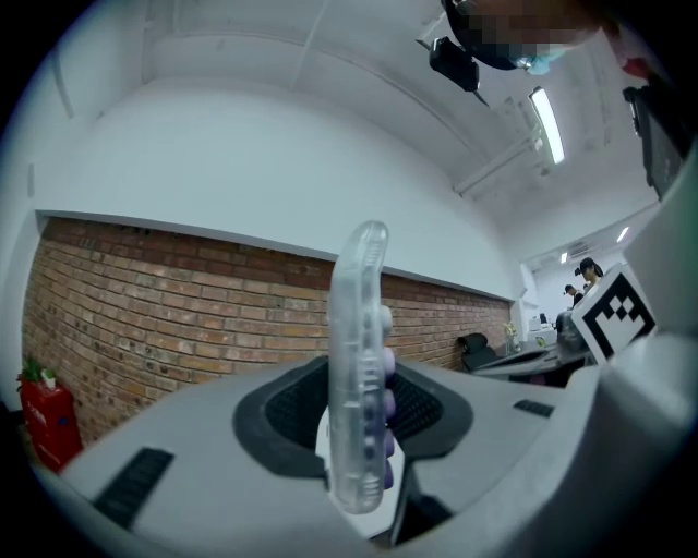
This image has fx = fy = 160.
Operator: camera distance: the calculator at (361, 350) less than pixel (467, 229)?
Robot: yes
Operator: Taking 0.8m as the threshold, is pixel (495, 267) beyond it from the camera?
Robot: yes
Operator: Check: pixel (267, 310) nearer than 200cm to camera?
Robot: yes
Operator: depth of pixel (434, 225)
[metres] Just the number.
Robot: 1.214
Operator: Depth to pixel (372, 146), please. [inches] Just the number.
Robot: 45.0
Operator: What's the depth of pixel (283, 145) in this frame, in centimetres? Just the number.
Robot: 74.6
